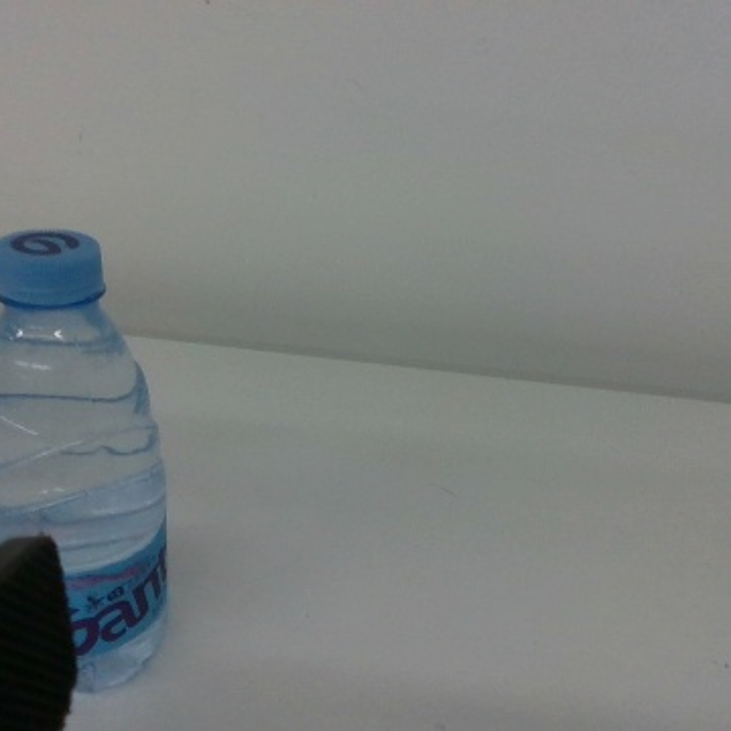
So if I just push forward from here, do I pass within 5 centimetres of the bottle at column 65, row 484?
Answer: No.
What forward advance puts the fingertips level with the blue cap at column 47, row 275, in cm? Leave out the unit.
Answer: 16.0
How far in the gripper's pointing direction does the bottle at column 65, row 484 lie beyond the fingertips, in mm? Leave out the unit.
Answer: 159
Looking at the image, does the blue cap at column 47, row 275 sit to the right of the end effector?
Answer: No.
